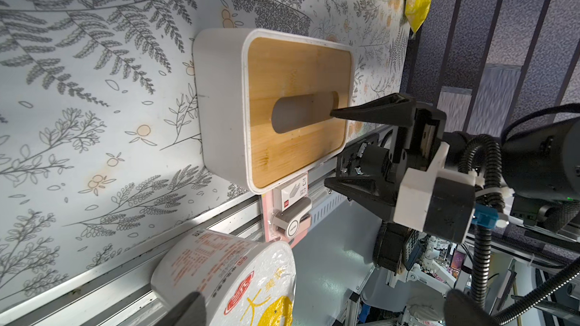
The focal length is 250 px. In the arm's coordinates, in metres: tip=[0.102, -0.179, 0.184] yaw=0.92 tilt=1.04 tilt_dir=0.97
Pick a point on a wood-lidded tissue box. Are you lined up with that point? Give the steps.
Wood-lidded tissue box: at (294, 110)
Where the gripper would land if it went straight down: (117, 186)
Error right in the picture ≈ 0.125 m
Error up in the picture ≈ 0.032 m
Picture right, in the arm's axes = (cos(yaw), sin(yaw)) = (cos(0.92), sin(0.92)) = (0.606, 0.796)
Picture up, in the arm's axes = (-sin(yaw), cos(yaw)) = (-0.796, 0.606)
Move = error right × picture right + error up × picture up = 0.125 × (0.606, 0.796) + 0.032 × (-0.796, 0.606) = (0.050, 0.119) m
New position = tip + move = (0.102, -0.179) + (0.050, 0.119) = (0.152, -0.060) m
Length of the move = √(0.050² + 0.119²) = 0.129 m
Lined up (within 0.02 m)? 0.129 ≥ 0.02, so no
